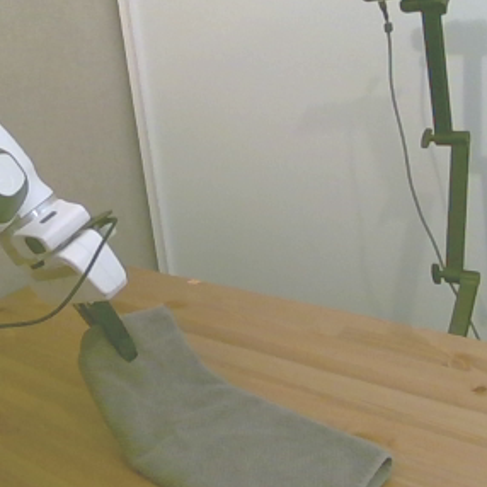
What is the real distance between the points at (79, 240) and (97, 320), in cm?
13.1
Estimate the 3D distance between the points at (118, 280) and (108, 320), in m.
0.097
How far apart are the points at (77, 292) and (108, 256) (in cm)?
7.6
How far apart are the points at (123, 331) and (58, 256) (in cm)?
14.9
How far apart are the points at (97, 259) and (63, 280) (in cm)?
8.2
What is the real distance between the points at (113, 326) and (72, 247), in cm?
13.8
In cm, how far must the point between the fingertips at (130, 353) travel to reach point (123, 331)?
3.4
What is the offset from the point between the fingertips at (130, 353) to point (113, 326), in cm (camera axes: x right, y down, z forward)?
-1.9, -3.8, -2.2
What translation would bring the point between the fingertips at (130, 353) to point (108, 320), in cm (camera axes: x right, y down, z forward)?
-2.4, -4.5, -2.6
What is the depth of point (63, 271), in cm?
78.3
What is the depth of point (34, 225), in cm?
75.7
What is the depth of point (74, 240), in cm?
73.7
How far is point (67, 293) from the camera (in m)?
0.810
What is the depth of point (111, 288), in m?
0.732
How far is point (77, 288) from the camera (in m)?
0.777
